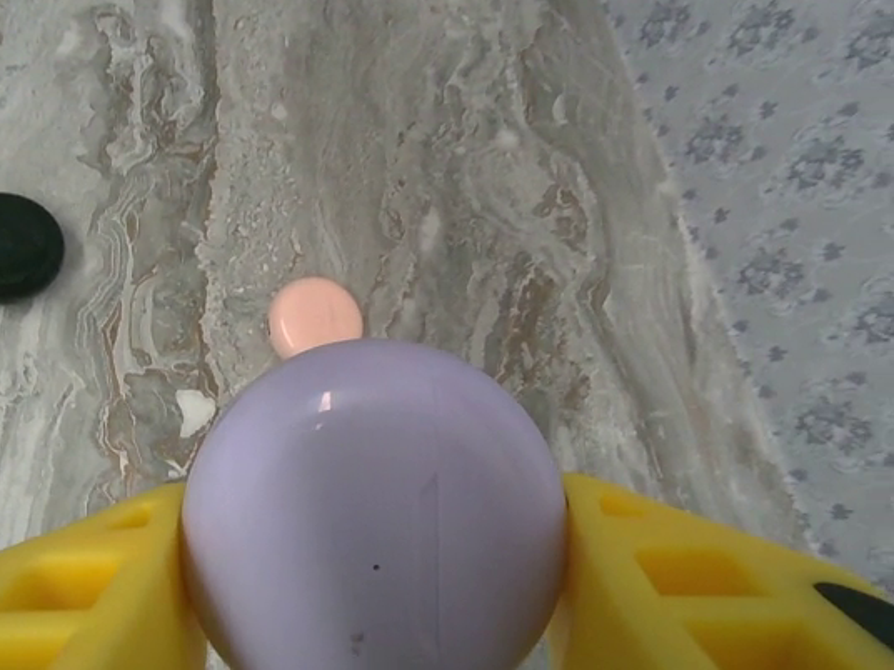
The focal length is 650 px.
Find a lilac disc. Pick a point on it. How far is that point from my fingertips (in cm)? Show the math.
Where the fingertips would meet: pixel (373, 517), depth ≈ 9.3 cm
Lilac disc: pixel (372, 510), depth ≈ 7.4 cm
Ahead = object depth − fingertip depth = 7.4 − 9.3 = -1.9 cm
Right of the fingertips ≈ 0.0 cm
Down from the fingertips ≈ -0.8 cm
Distance = √(ahead² + right² + down²) = √((-1.9)² + 0.0² + (-0.8)²) = 2.1 cm
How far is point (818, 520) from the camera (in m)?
0.472
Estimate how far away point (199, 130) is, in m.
0.352
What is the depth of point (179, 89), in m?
0.356
